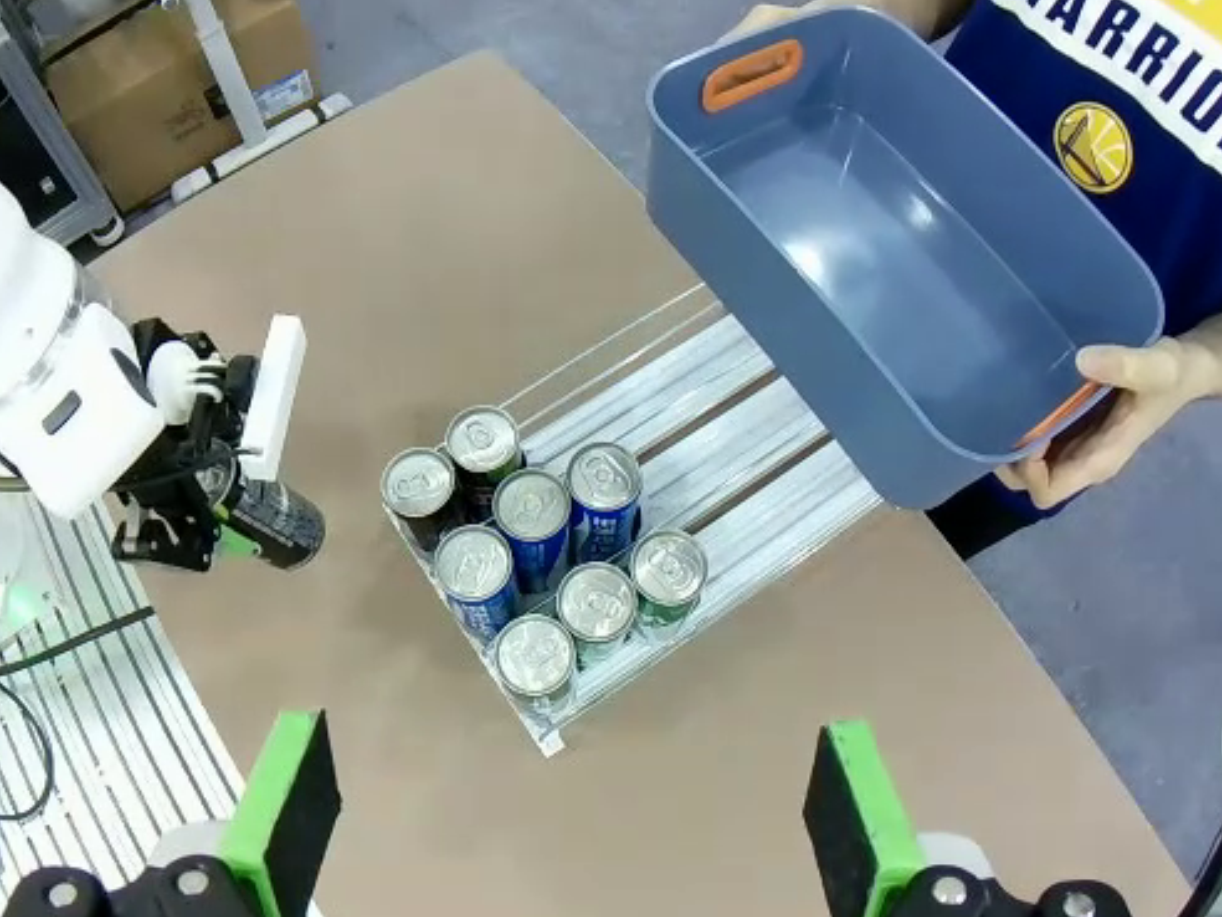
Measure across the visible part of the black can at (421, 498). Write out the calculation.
Actual size ~ 4.8 cm
Opposite edges: (397, 516), (453, 476)
Size in pixels = sqrt((453 - 397)**2 + (516 - 476)**2) = 69 px
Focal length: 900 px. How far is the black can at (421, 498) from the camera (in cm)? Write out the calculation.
Depth = focal length * actual size / size in pixels = 900 * 4.8 / 69 = 62.6 cm
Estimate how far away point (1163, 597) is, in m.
1.625
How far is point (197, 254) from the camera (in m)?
0.854
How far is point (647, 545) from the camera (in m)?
0.582
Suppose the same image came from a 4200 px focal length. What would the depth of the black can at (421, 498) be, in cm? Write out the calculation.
Depth = focal length * actual size / size in pixels = 4200 * 4.8 / 69 = 292.2 cm
